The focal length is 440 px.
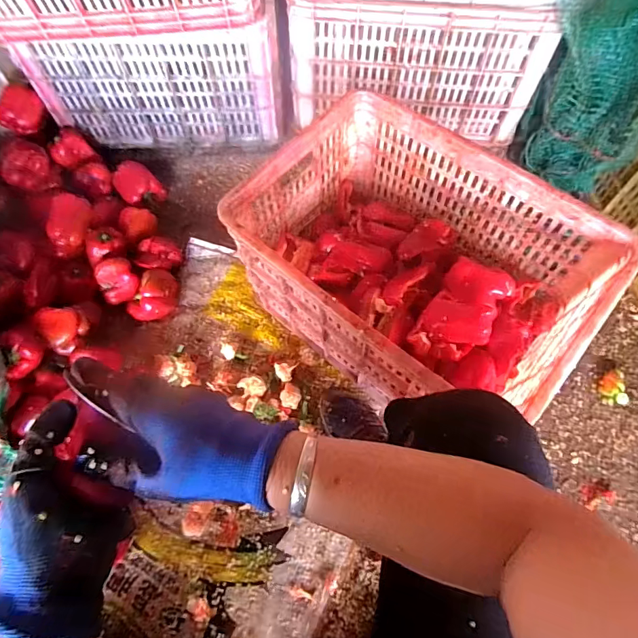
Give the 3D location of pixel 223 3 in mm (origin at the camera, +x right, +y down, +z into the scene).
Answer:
(-157, -519, 696)

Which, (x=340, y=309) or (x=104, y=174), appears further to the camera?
(x=104, y=174)

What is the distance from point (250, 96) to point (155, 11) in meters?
0.229

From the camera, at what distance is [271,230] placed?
789mm

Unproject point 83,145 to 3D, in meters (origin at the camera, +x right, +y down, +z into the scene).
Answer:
(-0.509, -0.375, 0.923)

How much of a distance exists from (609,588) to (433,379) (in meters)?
0.304

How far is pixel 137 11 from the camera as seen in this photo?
70.8 centimetres

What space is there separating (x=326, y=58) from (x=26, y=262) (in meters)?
0.699

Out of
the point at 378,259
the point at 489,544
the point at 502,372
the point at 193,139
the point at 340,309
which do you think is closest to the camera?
the point at 489,544

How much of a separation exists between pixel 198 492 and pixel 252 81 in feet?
2.658

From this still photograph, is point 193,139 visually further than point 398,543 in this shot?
Yes

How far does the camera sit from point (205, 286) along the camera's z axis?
91.0 centimetres

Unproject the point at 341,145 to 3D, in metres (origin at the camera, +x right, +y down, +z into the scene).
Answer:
(0.042, -0.323, 0.799)

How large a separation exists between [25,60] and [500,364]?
1024 millimetres

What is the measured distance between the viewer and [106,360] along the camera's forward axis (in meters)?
0.808

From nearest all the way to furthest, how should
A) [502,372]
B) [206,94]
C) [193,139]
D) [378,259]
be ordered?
[502,372] < [378,259] < [206,94] < [193,139]

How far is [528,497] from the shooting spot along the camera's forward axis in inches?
10.73

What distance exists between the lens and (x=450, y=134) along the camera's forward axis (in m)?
0.679

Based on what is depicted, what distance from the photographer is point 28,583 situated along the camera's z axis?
273 mm

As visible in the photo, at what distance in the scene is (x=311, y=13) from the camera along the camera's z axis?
2.541 feet

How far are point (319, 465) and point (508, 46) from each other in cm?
84.7

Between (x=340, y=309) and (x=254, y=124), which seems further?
(x=254, y=124)

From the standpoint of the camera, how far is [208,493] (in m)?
0.313
